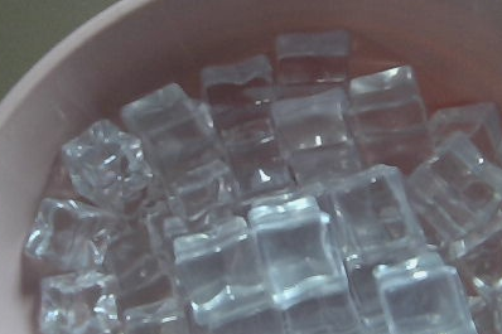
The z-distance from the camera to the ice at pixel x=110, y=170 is 0.18 m.
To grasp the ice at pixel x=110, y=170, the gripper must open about 0.03 m.
